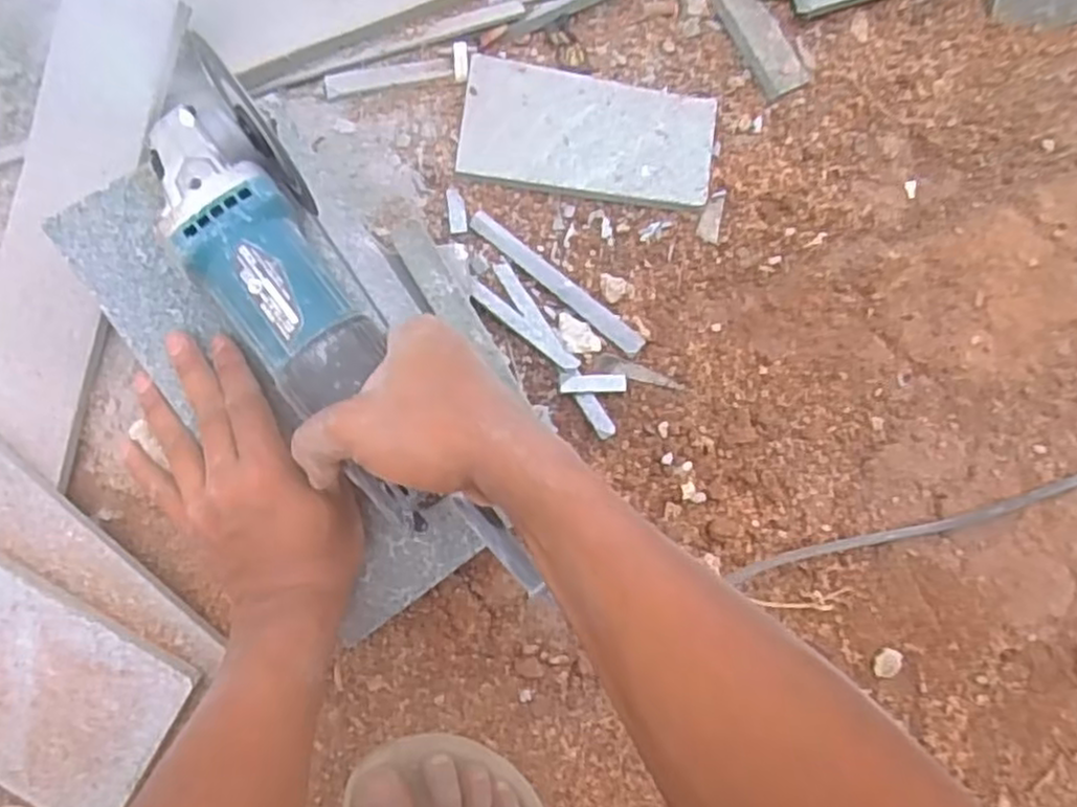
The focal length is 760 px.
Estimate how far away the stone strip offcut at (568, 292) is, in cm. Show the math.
Edges: (473, 214), (640, 350)
True span ~ 15.1 cm
Span in the image = sqrt((640 - 473)**2 + (350 - 214)**2) = 215 px
Depth = focal length * true span / span in the image = 760 * 15.1 / 215 = 53.4 cm
